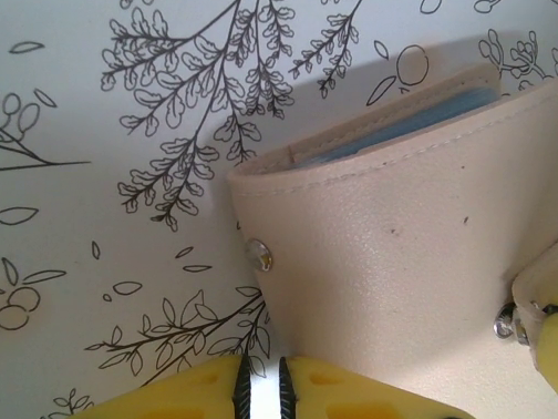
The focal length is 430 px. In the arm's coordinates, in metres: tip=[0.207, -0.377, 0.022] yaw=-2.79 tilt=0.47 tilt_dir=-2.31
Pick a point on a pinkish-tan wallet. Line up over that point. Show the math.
Pinkish-tan wallet: pixel (410, 238)
Going straight down, the gripper lands at: (255, 360)
Offset right in the image ≈ 0.023 m
Offset up in the image ≈ 0.032 m
Image right, in the arm's axes = (cos(yaw), sin(yaw)) = (cos(-2.79), sin(-2.79)) = (-0.939, -0.344)
Image up, in the arm's axes = (-sin(yaw), cos(yaw)) = (0.344, -0.939)
Move = offset right × image right + offset up × image up = 0.023 × (-0.939, -0.344) + 0.032 × (0.344, -0.939) = (-0.011, -0.038) m
Target = tip + move = (0.207, -0.377) + (-0.011, -0.038) = (0.196, -0.415) m
Length of the move = √((-0.011)² + (-0.038)²) = 0.040 m
Lined up to begin with (within 0.02 m)? 0.040 ≥ 0.02, so no
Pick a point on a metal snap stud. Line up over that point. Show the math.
Metal snap stud: pixel (258, 255)
Going straight down, the gripper lands at: (255, 360)
Offset right in the image ≈ -0.002 m
Offset up in the image ≈ 0.029 m
Image right, in the arm's axes = (cos(yaw), sin(yaw)) = (cos(-2.79), sin(-2.79)) = (-0.939, -0.344)
Image up, in the arm's axes = (-sin(yaw), cos(yaw)) = (0.344, -0.939)
Move = offset right × image right + offset up × image up = -0.002 × (-0.939, -0.344) + 0.029 × (0.344, -0.939) = (0.012, -0.027) m
Target = tip + move = (0.207, -0.377) + (0.012, -0.027) = (0.219, -0.404) m
Length of the move = √(0.012² + (-0.027)²) = 0.030 m
Lined up to begin with (within 0.02 m)? 0.030 ≥ 0.02, so no
